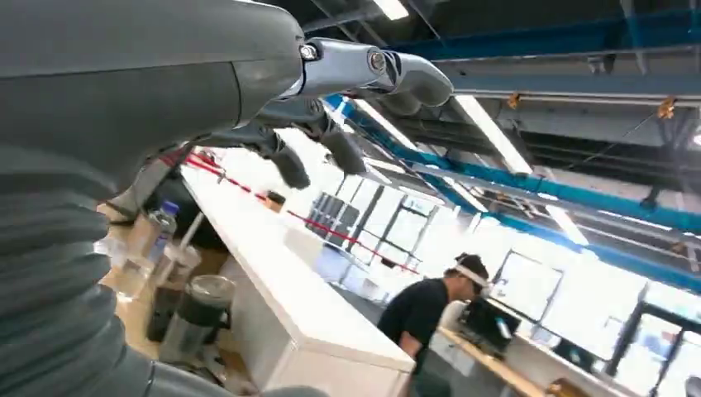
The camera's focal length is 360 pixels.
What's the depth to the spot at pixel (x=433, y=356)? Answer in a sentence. I'd say 2463 millimetres.
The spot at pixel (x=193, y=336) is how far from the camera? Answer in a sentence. It's 621 millimetres away.
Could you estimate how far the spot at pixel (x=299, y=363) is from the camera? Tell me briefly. Close to 380 millimetres.
